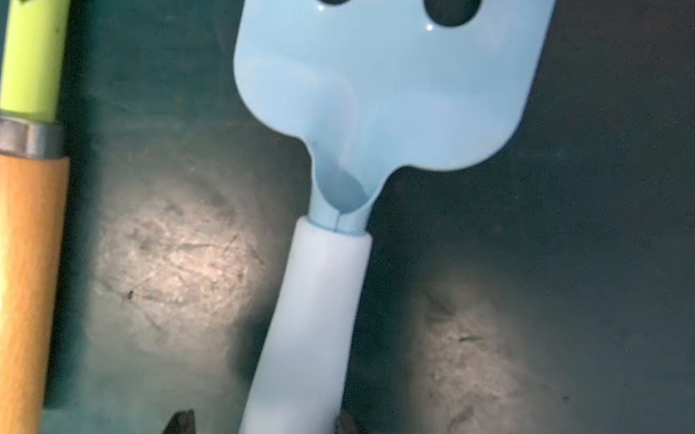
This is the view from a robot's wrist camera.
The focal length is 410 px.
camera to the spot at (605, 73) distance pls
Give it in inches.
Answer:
Somewhere near 4.3 inches.
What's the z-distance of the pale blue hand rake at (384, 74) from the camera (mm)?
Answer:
Around 102 millimeters.
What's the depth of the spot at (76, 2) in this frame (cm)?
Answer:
It's about 9.9 centimeters away.
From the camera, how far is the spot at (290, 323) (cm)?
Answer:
Roughly 9.3 centimeters from the viewpoint.
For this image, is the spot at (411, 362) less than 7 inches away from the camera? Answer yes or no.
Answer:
Yes
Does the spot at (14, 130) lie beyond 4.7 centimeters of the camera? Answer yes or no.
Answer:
Yes
